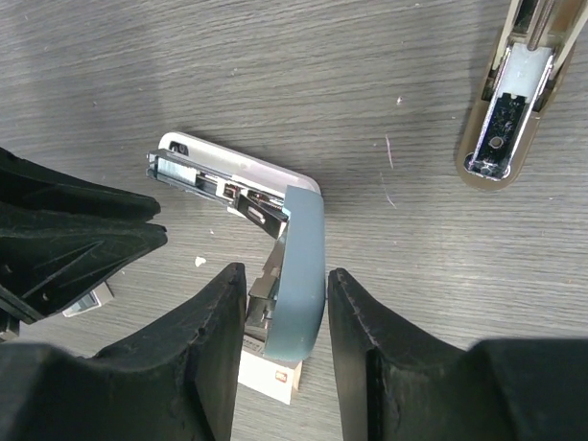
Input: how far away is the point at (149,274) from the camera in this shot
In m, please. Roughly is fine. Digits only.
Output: 0.32
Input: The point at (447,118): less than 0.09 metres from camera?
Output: no
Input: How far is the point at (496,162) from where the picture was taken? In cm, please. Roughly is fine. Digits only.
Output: 17
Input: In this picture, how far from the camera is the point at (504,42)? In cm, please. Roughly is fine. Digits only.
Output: 15
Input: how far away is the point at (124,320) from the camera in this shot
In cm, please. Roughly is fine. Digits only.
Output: 35
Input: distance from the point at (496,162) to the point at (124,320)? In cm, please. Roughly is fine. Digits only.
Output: 31
